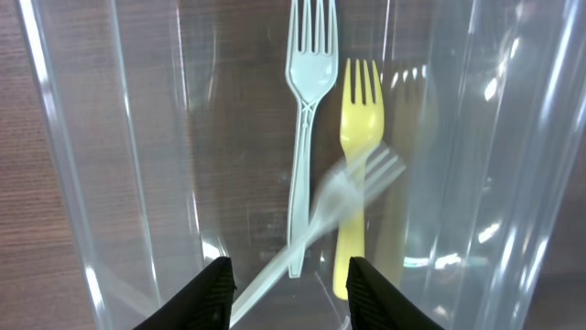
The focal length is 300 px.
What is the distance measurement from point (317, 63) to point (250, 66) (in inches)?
1.44

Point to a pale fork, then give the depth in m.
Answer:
(307, 109), 0.171 m

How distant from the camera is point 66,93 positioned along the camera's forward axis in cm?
15.7

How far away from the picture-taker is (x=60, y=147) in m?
0.17

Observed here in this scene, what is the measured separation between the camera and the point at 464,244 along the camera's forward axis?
0.714 ft

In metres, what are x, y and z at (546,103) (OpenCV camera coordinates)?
(0.163, -0.040, 0.189)

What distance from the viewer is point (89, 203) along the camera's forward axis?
0.18 m

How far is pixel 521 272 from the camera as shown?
0.23 meters

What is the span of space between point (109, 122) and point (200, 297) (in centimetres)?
13.8

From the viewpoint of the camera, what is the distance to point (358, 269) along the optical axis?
0.272 feet

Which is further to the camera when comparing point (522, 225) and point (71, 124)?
point (522, 225)

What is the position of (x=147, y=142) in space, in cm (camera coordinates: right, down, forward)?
(-8.4, -1.3, 17.0)

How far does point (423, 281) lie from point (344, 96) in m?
0.16

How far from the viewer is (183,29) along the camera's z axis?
15.4cm

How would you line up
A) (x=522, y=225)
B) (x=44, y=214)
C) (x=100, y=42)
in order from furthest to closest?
(x=522, y=225) → (x=44, y=214) → (x=100, y=42)

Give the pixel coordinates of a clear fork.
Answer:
[339, 206]

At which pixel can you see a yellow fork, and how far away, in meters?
(360, 137), 0.171 meters

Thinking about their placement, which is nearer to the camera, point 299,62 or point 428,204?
point 299,62

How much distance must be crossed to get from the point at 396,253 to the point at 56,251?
0.738 feet

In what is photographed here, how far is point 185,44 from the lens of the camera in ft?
0.51
